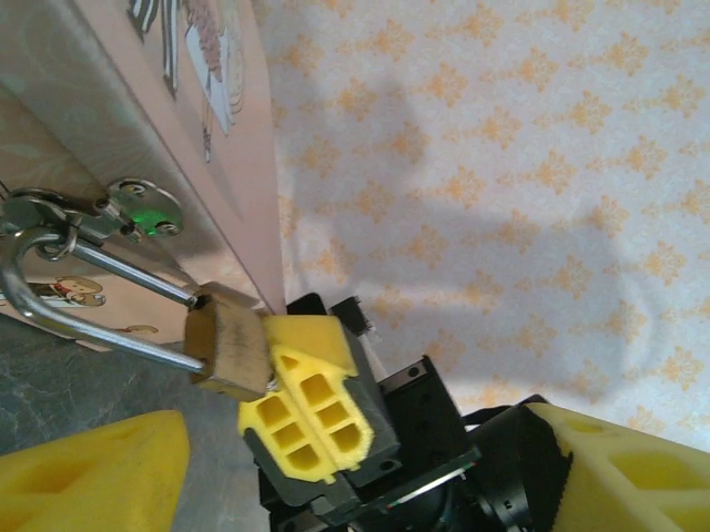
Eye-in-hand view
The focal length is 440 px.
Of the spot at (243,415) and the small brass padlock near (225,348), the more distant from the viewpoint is the spot at (243,415).
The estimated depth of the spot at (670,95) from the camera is 22.8 inches.
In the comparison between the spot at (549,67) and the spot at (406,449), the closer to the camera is the spot at (406,449).
